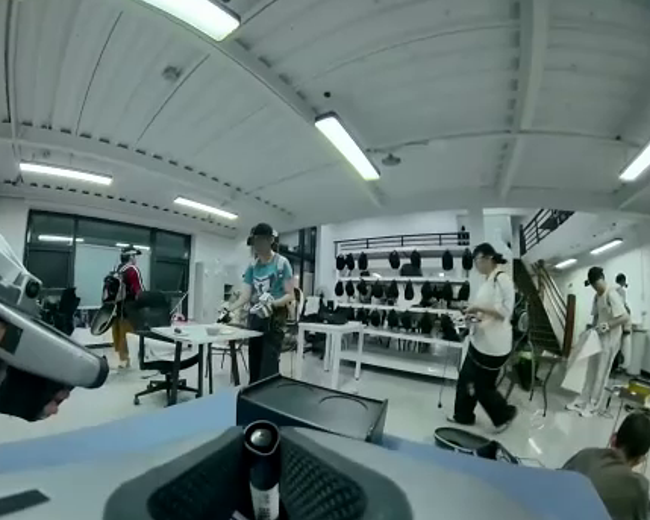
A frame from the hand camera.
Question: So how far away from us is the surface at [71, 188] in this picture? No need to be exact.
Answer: Close to 236cm.

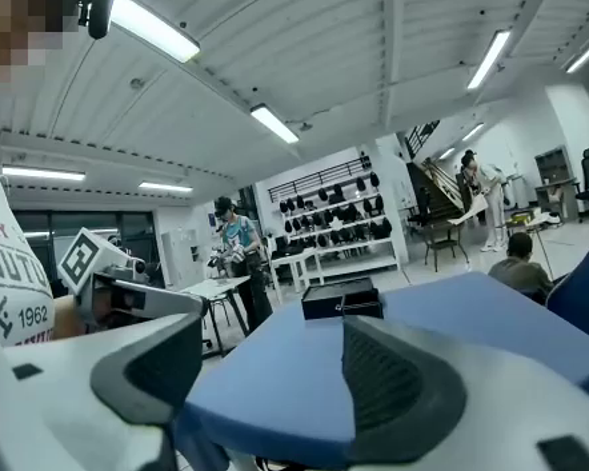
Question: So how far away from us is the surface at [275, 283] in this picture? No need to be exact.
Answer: Close to 306cm.

